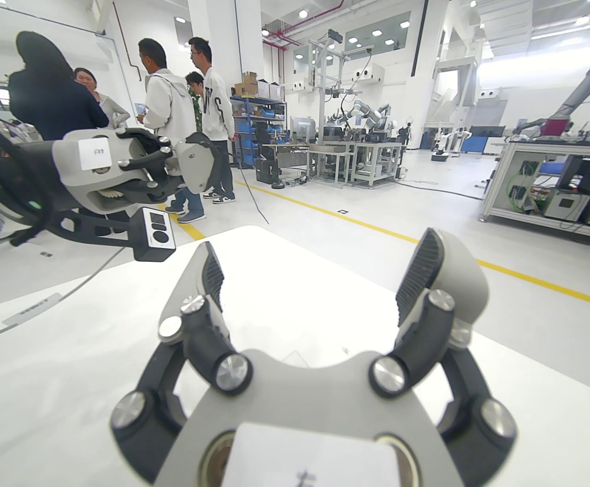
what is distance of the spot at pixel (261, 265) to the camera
51.6 cm.
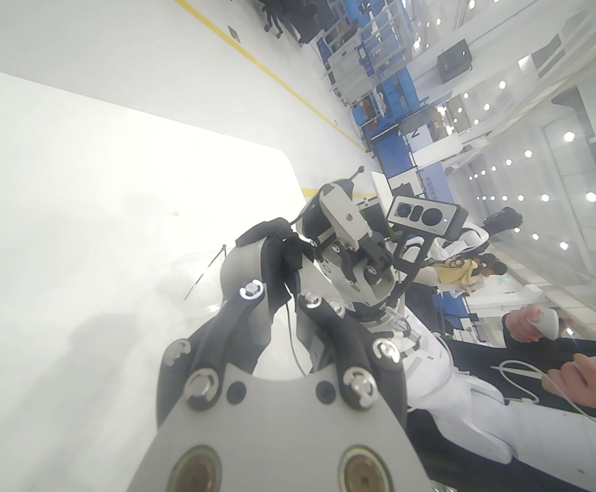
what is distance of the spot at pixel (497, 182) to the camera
629.6 cm.
